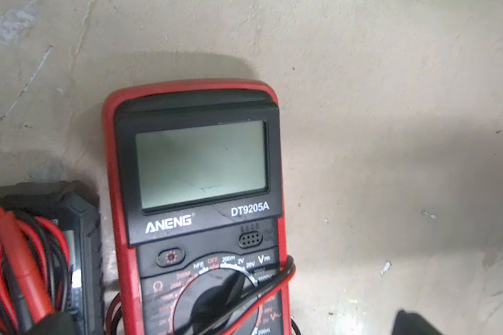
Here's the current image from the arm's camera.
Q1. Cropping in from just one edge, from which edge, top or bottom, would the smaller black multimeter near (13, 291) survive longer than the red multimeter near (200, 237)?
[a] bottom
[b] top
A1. [b]

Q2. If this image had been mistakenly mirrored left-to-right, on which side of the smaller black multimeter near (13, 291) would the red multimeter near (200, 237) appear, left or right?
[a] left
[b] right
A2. [a]

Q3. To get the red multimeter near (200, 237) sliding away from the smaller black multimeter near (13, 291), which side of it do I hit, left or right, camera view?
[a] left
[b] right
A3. [a]

